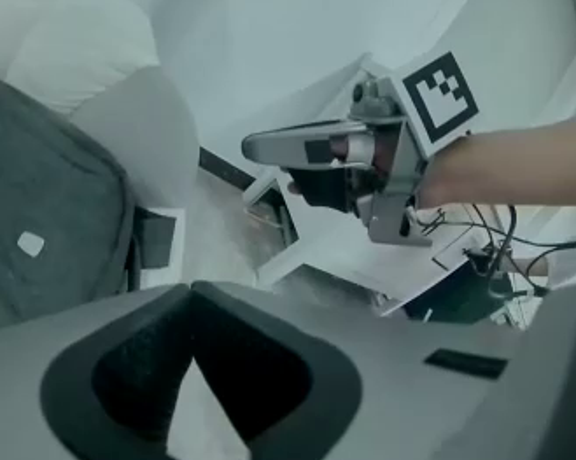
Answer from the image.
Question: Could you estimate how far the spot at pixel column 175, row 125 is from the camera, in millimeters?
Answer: 360 mm

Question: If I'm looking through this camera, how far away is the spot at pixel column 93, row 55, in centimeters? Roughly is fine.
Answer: 28 cm

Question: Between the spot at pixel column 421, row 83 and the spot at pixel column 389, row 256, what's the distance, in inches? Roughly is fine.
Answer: 37 in

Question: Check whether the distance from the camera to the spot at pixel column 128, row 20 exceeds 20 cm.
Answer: yes

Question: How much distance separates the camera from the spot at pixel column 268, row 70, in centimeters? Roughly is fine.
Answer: 83 cm

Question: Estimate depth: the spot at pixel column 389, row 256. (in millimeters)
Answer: 1051 mm

